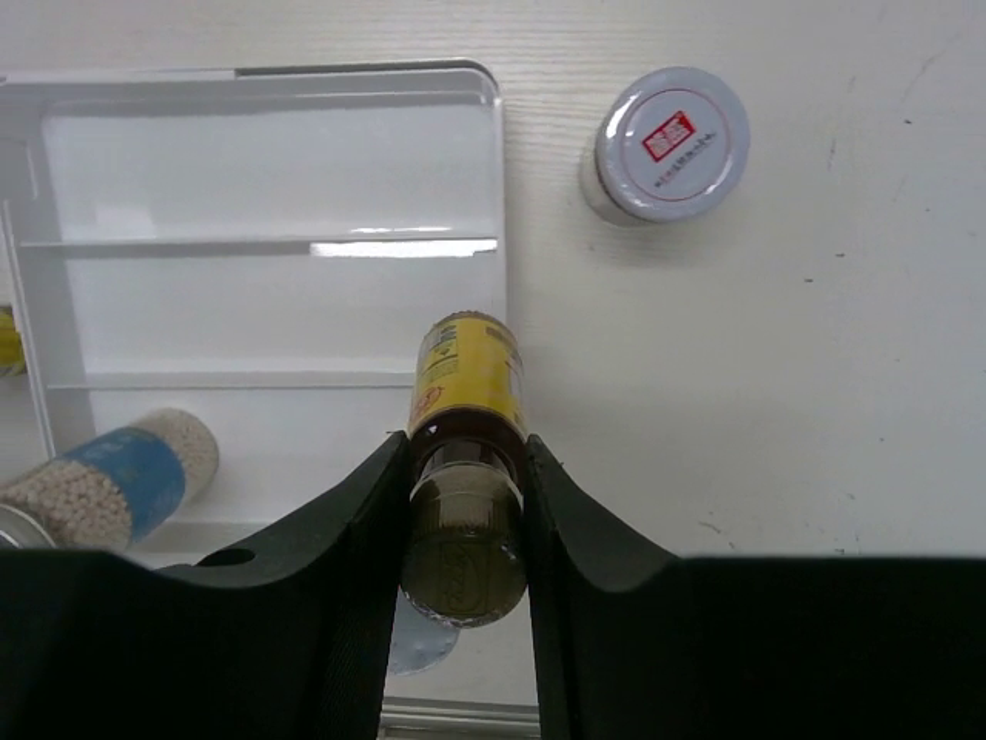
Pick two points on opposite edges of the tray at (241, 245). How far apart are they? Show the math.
True size ≈ 27.2 cm
Edges: (18, 322), (506, 306)
Apparent size = √((506 - 18)² + (322 - 306)²) = 488 px
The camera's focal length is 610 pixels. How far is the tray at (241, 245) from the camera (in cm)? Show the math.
Distance = focal length · true size / apparent size = 610 · 27.2 / 488 = 34.0 cm
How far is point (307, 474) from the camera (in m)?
0.385
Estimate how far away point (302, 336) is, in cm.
36.4
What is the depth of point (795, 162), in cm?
33.3
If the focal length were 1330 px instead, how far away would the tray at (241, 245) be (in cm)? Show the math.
Distance = focal length · true size / apparent size = 1330 · 27.2 / 488 = 74.1 cm
